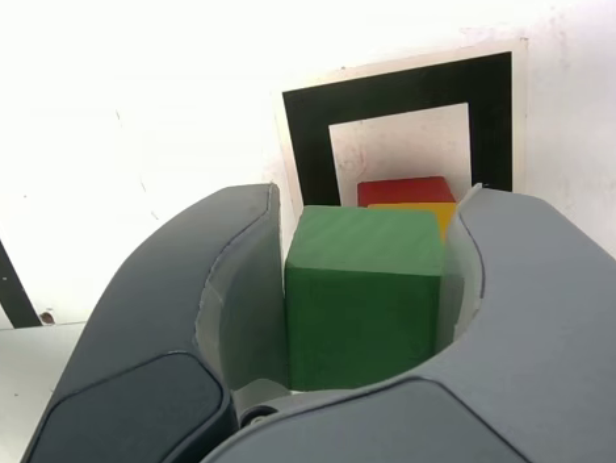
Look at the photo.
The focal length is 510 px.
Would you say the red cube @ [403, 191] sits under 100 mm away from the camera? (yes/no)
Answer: no
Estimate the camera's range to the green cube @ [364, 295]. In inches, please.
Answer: 4.4
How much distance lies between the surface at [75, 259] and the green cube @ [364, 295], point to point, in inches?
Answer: 8.5
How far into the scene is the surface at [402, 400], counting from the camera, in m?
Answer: 0.061
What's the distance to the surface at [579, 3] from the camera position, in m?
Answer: 0.208
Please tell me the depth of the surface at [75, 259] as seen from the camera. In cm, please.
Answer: 27.5
